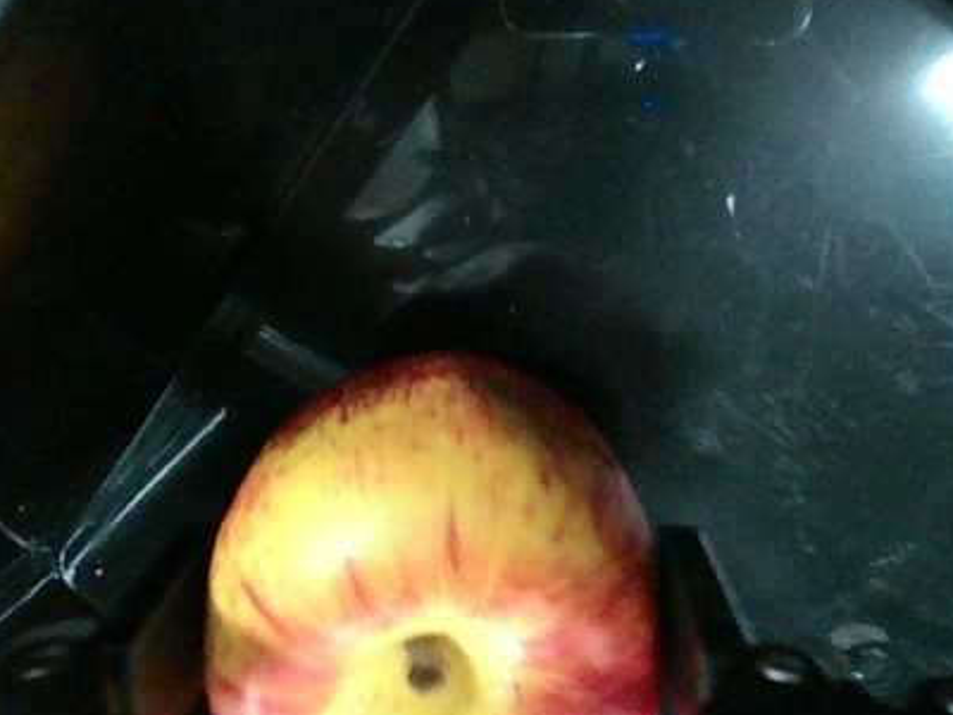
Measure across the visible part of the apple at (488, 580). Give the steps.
Physical size: about 6.4 cm
Edge pixels: (210, 580), (653, 580)
Size in pixels = 653 - 210 = 443 px
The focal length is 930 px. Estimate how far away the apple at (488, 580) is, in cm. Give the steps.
Distance = focal length * physical size / size in pixels = 930 * 6.4 / 443 = 13.4 cm
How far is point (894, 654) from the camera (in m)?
0.180
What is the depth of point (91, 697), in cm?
10.7
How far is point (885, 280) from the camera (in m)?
0.163
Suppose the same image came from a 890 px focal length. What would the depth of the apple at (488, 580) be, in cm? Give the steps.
Distance = focal length * physical size / size in pixels = 890 * 6.4 / 443 = 12.9 cm
